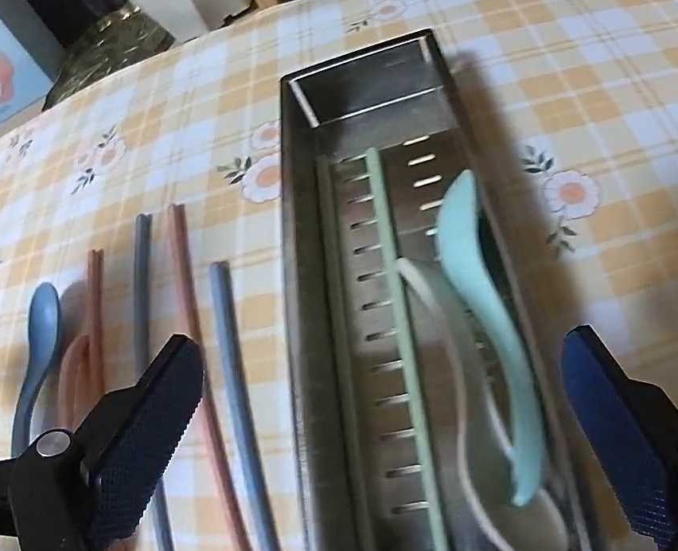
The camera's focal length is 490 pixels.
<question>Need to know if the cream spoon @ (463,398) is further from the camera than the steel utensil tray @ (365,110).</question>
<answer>no</answer>
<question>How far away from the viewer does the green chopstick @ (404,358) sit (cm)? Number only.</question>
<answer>21.3</answer>
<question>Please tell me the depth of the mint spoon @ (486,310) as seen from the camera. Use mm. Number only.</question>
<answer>190</answer>
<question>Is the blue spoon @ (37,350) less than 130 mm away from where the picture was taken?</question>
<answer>no</answer>
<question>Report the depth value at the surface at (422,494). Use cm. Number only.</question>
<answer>18.5</answer>
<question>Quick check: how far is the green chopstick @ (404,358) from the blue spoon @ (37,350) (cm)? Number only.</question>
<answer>24.3</answer>
